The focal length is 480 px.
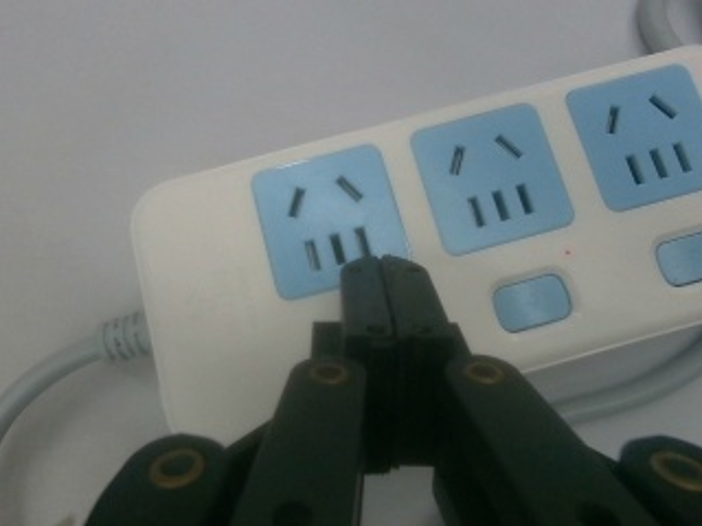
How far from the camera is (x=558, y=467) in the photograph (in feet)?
0.176

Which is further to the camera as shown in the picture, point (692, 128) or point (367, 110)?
point (367, 110)

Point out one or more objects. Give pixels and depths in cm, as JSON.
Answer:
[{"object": "power strip", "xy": [488, 132], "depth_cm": 12.3}]

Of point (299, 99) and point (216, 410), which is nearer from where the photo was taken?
point (216, 410)

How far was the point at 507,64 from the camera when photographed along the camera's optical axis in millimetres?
160

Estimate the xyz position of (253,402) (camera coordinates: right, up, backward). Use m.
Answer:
(-0.023, -0.033, -0.111)

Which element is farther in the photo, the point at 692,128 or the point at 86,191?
the point at 86,191

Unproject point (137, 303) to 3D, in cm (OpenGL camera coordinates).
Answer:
(-6.6, -1.3, -14.5)

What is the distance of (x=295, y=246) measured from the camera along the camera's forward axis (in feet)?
0.385

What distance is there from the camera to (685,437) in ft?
0.454

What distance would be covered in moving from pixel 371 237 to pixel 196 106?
3.25 inches

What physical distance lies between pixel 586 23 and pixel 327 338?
0.488 ft

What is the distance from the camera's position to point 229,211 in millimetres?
119

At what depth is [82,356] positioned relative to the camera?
12.4 centimetres

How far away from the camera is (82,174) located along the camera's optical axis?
0.500ft

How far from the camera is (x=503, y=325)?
0.114m

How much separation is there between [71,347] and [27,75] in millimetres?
100

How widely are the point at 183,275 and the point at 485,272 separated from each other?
7.4 centimetres
